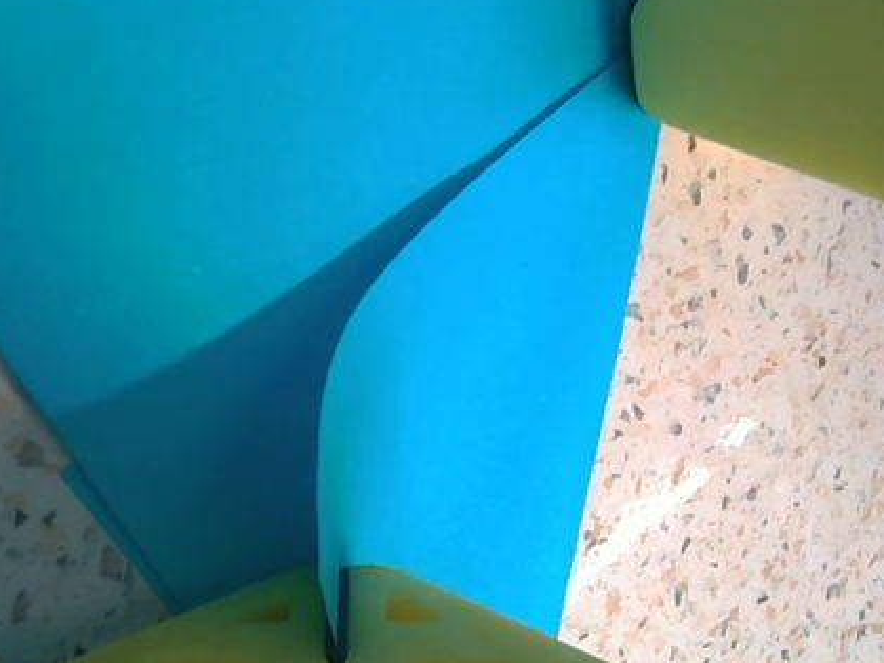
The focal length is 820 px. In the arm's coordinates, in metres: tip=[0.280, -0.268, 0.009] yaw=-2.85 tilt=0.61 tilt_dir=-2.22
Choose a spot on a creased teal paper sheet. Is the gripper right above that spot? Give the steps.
Creased teal paper sheet: pixel (165, 66)
Going straight down, the gripper lands at: (330, 603)
Offset right in the image ≈ -0.019 m
Offset up in the image ≈ 0.059 m
Image right, in the arm's axes = (cos(yaw), sin(yaw)) = (cos(-2.85), sin(-2.85)) = (-0.958, -0.287)
Image up, in the arm's axes = (-sin(yaw), cos(yaw)) = (0.287, -0.958)
Move = offset right × image right + offset up × image up = -0.019 × (-0.958, -0.287) + 0.059 × (0.287, -0.958) = (0.035, -0.051) m
Target = tip + move = (0.280, -0.268) + (0.035, -0.051) = (0.315, -0.319) m
Distance to move = √(0.035² + (-0.051)²) = 0.062 m
Lined up (within 0.02 m)? 0.062 ≥ 0.02, so no
